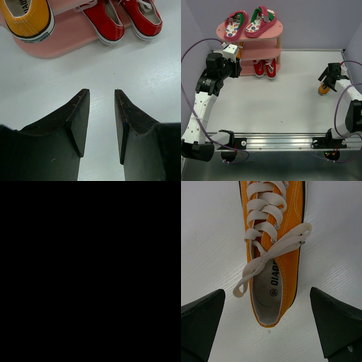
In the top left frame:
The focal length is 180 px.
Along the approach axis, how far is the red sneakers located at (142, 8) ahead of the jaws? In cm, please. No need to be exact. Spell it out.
thirty centimetres
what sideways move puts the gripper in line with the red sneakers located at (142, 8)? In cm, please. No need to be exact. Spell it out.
right nine centimetres
